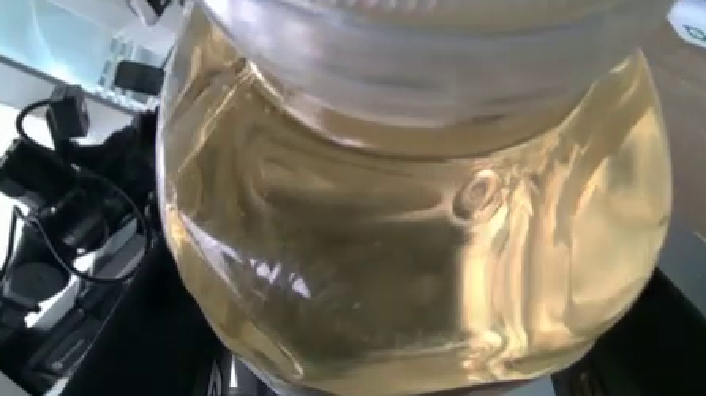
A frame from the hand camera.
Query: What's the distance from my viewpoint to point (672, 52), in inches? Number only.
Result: 17.9
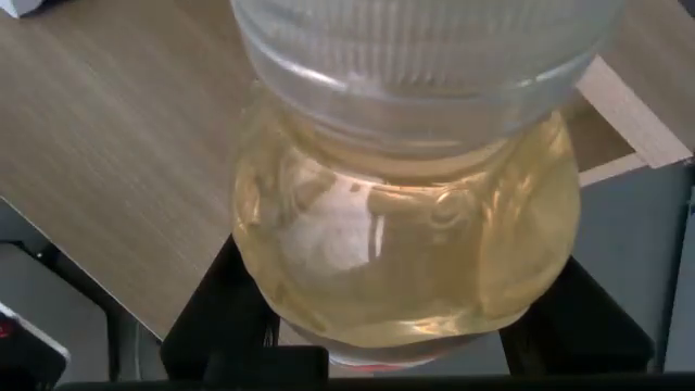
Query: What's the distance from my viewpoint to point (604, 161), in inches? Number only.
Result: 12.3
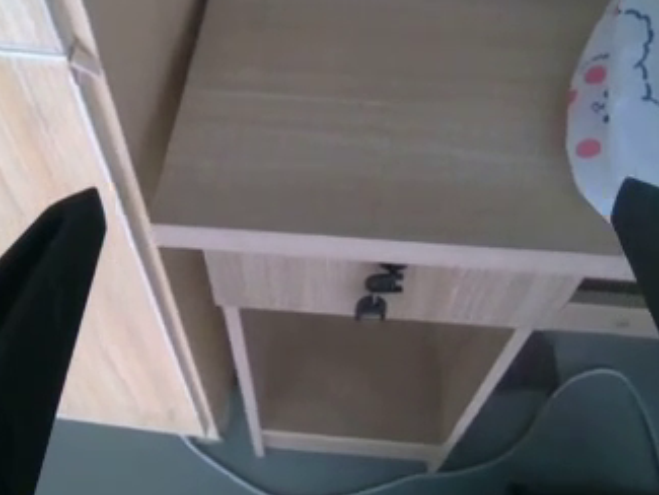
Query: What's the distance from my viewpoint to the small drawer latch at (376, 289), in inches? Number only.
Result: 20.0
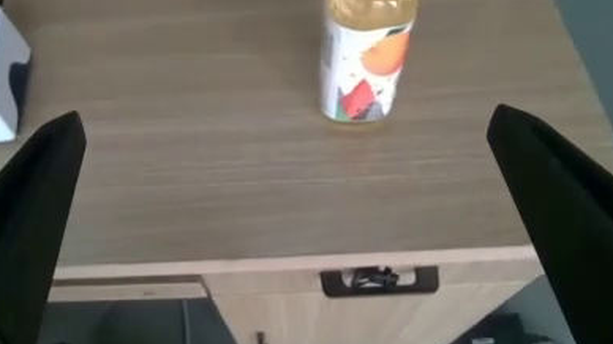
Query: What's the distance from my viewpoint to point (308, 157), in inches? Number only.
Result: 17.5
